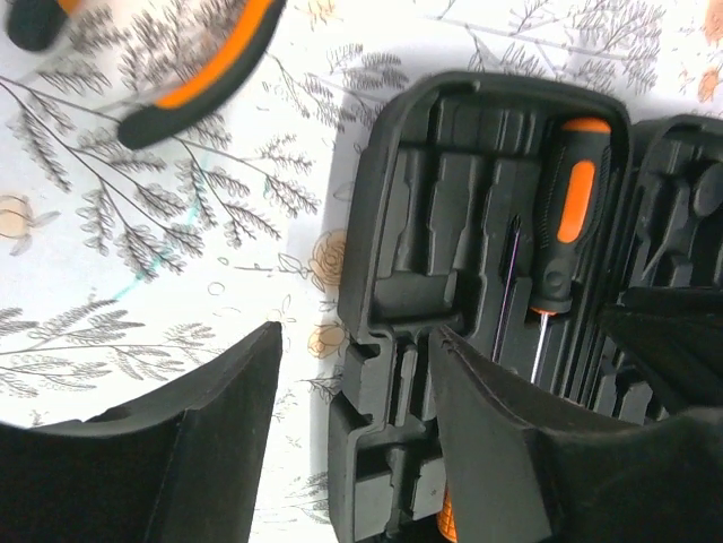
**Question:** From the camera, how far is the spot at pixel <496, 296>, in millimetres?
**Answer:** Around 212 mm.

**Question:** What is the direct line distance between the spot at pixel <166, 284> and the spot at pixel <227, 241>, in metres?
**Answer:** That's roughly 0.028 m.

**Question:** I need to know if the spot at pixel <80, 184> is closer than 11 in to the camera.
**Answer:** Yes

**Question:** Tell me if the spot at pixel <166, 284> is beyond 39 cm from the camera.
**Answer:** No

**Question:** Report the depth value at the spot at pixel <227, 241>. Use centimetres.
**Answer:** It's about 17.3 cm away.

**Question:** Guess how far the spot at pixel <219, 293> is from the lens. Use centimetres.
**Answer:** Estimated at 17.7 cm.

